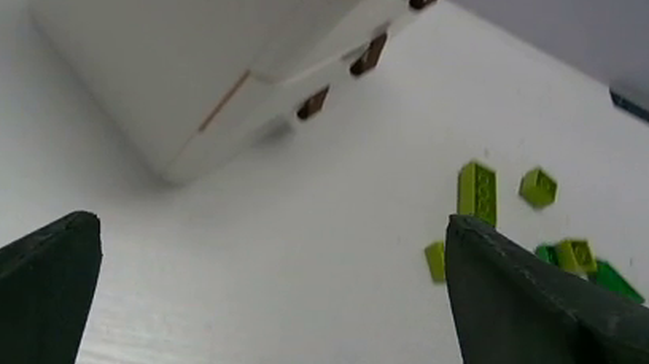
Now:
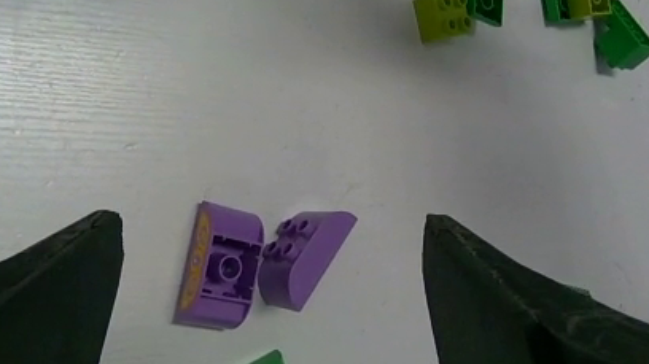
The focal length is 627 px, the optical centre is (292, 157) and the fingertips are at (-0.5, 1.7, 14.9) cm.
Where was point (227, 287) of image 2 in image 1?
out of view
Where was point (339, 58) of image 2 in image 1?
[365, 285]
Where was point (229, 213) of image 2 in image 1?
out of view
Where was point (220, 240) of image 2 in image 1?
out of view
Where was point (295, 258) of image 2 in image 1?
out of view
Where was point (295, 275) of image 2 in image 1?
out of view
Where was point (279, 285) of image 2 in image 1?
out of view
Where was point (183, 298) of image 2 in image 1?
out of view
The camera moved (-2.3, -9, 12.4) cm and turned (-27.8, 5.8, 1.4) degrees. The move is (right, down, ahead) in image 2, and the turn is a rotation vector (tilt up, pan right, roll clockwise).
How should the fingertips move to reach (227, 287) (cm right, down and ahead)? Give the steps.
Same point in image 1: out of view, so can't triangulate
Depth by eye ≈ 32.5 cm
Right of the camera = (x − centre x) × depth / focal length = (227 − 292) × 32.5 / 627 = -3.4 cm
Down from the camera = (y − centre y) × depth / focal length = (287 − 157) × 32.5 / 627 = 6.7 cm
From the fingertips = (right, down, depth) − fingertips = (-3.4, 6.7, 32.5) − (-0.5, 1.7, 14.9) = (-2.9, 5.0, 17.6) cm
Between the fingers? no
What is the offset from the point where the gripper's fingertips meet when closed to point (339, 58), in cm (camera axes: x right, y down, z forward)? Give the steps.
Same point in image 1: (365, 285)
Lens distortion: small
Corrected for the turn = (365, 285) rotated by (27.8, -5.8, -1.4) degrees = (300, -27)
Parallax in y = -27 − 58 = -85 px
Pixels from centre = -27 − 157 = -184 px
Depth = (focal length × move down − pixels from centre × move ahead) / parallax = (627 × (-9) − (-184) × 12.4) / (-85) = (-5643 − (-2281.6)) / (-85) = -3361.4 / (-85) = 39.5 cm
Right of the camera = (x − centre x) × depth / focal length = (339 − 292) × 39.5 / 627 = 3.0 cm
Down from the camera = (y − centre y) × depth / focal length = (58 − 157) × 39.5 / 627 = -6.2 cm
From the fingertips = (right, down, depth) − fingertips = (3.0, -6.2, 39.5) − (-0.5, 1.7, 14.9) = (3.5, -7.9, 24.6) cm
Between the fingers? no
